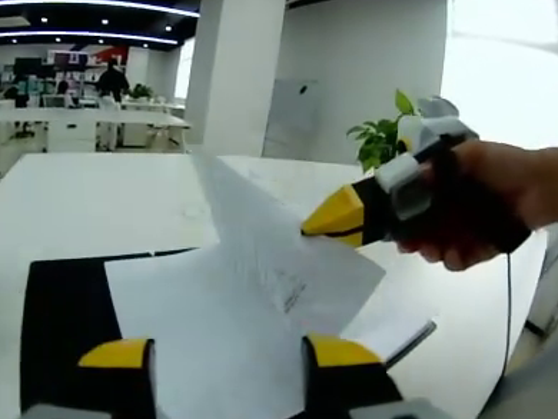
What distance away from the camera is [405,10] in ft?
7.85

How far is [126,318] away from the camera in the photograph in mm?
281

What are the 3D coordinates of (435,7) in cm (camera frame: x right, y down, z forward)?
(160.1, -186.6, 211.6)

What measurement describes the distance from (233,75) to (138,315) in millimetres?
2895

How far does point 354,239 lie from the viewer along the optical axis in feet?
0.75

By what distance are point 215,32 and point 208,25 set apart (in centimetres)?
23.5

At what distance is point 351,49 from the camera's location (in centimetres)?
299.1

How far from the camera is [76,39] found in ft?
15.27

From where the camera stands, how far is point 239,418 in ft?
0.67

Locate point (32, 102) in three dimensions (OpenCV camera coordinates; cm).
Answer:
(-425.1, -191.4, 371.5)

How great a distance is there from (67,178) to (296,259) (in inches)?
27.41

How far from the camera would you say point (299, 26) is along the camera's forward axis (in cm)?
359.8

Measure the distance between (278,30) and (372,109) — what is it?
4.274 ft

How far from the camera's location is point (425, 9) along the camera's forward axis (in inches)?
86.90

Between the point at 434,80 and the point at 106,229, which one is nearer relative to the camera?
the point at 106,229

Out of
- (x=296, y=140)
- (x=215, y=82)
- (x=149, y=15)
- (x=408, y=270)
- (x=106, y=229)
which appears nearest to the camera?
(x=106, y=229)

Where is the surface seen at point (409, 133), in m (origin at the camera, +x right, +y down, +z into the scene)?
(0.124, -0.068, 0.257)

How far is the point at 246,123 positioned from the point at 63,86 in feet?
8.99

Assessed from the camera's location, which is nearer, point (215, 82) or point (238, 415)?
point (238, 415)

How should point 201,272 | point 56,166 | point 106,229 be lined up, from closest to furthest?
point 201,272, point 106,229, point 56,166

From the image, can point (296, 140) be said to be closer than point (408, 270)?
No

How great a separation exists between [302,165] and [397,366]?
1.13 meters

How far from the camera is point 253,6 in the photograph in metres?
2.59
